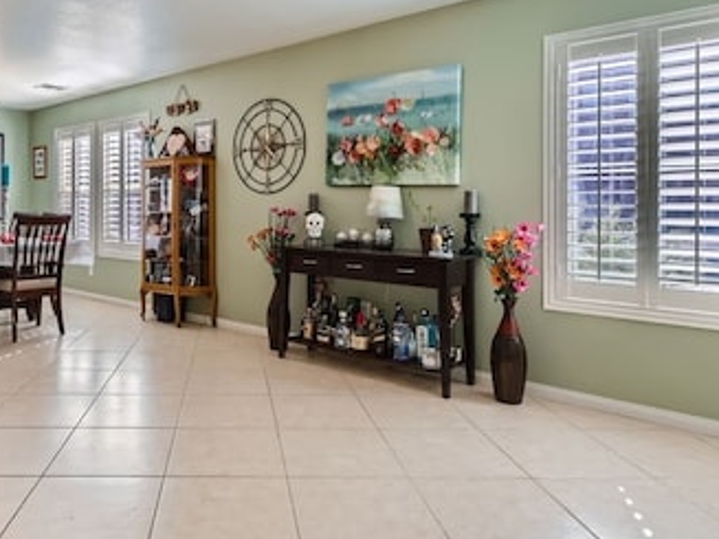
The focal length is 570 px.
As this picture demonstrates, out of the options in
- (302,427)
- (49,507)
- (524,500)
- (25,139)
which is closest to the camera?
(49,507)

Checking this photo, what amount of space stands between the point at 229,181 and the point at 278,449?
311 centimetres

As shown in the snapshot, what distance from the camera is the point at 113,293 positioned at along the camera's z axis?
6339 millimetres

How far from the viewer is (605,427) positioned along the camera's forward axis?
11.3 feet

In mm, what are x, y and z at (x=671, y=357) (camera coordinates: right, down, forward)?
(1568, 433, 3525)

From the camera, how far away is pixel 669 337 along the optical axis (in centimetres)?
352

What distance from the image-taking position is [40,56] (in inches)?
178

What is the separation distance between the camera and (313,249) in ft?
14.1

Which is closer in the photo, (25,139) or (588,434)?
(588,434)

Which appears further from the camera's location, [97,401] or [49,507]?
[97,401]

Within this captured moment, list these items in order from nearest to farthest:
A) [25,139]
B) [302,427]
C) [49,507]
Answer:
[49,507] → [302,427] → [25,139]

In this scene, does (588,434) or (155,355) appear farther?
(155,355)

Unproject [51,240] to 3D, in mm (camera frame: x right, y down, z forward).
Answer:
(-2720, -243, 4607)

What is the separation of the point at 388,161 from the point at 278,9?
4.41 feet

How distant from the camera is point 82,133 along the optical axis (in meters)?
6.43

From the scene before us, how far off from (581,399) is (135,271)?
4.44m

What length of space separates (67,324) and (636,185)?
465cm

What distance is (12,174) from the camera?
695cm

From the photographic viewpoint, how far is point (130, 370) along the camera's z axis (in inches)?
150

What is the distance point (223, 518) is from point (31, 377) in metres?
2.16

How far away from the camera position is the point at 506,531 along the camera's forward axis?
7.47 ft

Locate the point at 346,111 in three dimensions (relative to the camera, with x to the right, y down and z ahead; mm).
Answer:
(-135, -1246, 4463)

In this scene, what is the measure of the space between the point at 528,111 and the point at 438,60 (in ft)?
2.38
